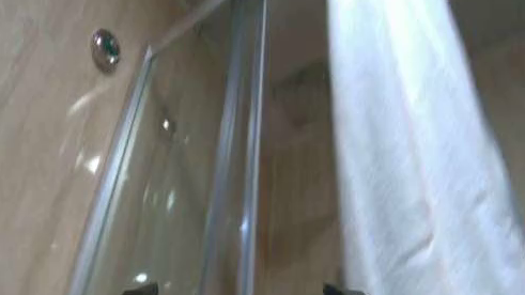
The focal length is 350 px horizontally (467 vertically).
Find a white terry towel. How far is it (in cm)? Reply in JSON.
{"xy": [435, 243], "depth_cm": 39.3}
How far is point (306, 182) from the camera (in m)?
1.56
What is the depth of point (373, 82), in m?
0.56
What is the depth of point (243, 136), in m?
0.70
